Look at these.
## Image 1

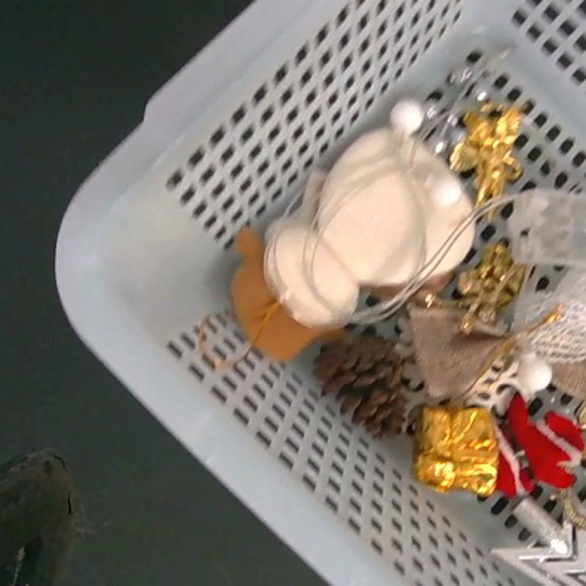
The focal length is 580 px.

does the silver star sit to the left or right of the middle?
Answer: Right.
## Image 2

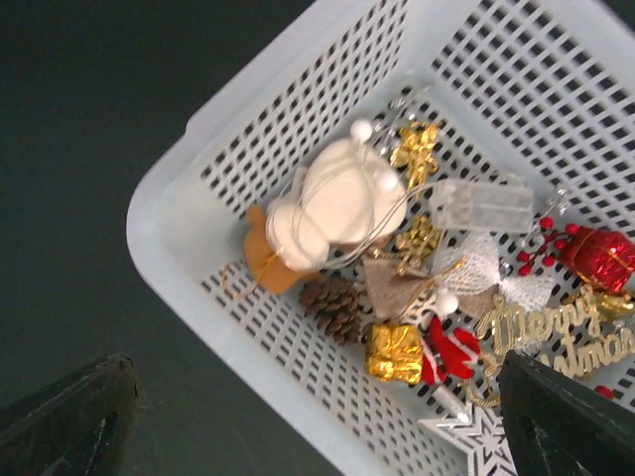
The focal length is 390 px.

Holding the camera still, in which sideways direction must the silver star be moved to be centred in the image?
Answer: Left.
